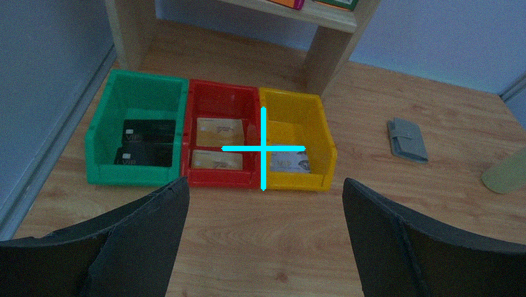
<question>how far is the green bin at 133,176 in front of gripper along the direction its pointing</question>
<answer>12.6 centimeters</answer>
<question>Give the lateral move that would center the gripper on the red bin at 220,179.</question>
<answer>left by 7.1 centimeters</answer>
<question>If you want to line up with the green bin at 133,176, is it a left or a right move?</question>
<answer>left</answer>
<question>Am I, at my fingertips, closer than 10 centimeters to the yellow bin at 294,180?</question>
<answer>no</answer>
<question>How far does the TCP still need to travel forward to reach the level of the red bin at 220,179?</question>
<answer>14.1 centimeters</answer>
